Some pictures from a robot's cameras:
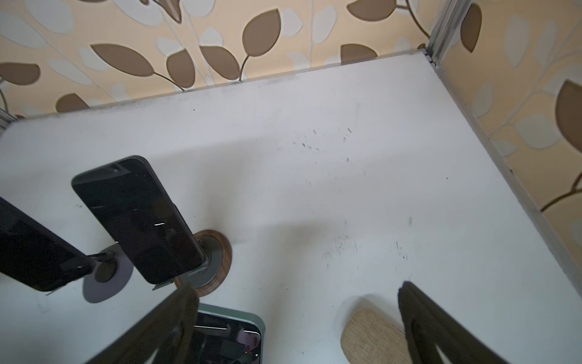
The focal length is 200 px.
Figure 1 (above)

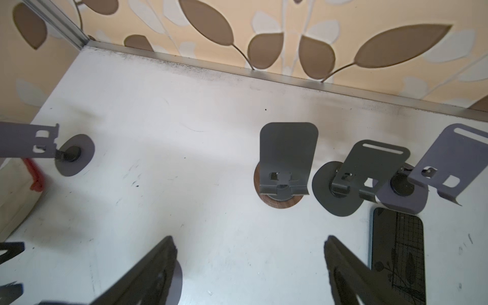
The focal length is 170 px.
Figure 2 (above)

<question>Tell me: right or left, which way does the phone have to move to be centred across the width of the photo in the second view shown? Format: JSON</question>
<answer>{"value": "left"}</answer>
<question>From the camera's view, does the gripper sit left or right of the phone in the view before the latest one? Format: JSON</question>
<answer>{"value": "right"}</answer>
